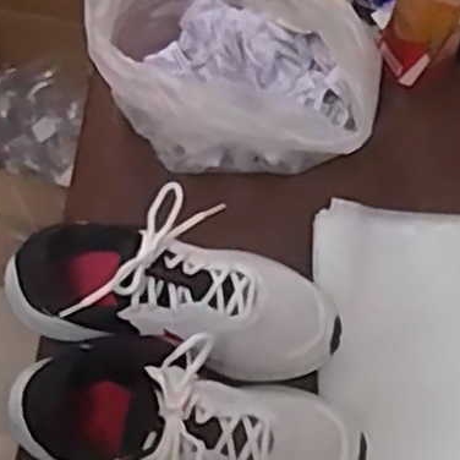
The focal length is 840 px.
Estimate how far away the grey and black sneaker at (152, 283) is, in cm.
68.9
